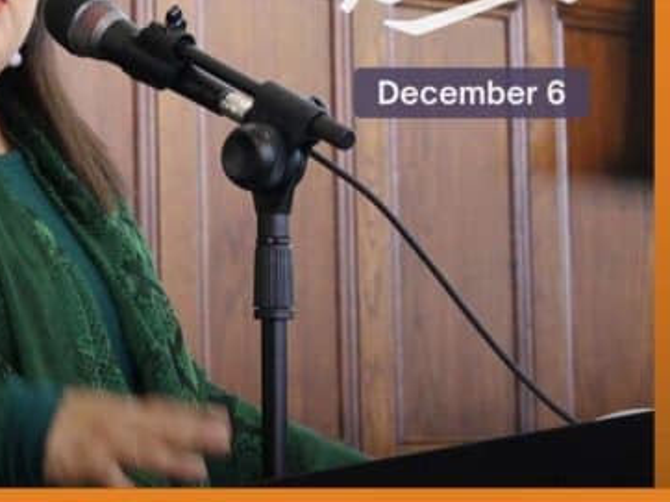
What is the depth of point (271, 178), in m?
2.884
